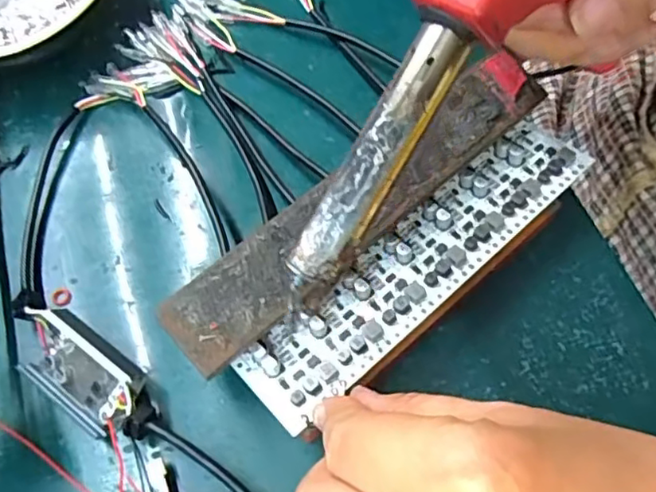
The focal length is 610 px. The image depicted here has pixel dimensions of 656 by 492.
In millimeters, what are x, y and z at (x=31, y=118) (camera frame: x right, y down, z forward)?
(-159, -69, 326)

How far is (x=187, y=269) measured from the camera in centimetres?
28.1

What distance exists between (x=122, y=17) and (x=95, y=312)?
185 mm

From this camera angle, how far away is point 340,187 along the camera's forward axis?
7.30 inches

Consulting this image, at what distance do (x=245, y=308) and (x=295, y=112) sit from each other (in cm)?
13.4

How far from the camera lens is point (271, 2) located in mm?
354

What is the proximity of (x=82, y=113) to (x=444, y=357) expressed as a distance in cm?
22.2

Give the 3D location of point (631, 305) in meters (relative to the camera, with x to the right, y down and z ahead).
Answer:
(0.130, 0.025, 0.265)

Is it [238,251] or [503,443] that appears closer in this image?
[503,443]

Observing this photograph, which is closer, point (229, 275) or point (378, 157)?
point (378, 157)

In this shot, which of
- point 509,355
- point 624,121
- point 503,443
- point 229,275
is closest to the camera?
point 503,443

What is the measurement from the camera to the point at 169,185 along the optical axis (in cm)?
30.4

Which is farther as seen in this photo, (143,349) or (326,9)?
(326,9)

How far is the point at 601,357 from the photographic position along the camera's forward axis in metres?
0.256

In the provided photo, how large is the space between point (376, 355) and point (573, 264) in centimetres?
10.5

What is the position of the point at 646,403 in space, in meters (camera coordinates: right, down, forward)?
(0.126, 0.062, 0.246)

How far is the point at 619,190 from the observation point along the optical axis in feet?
1.043

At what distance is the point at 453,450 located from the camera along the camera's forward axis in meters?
0.138

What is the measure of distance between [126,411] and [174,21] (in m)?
0.213

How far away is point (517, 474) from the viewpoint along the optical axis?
130mm

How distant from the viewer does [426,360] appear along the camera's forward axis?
0.259 meters

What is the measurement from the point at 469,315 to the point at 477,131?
0.259 ft

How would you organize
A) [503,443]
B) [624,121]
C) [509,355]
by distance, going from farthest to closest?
[624,121], [509,355], [503,443]
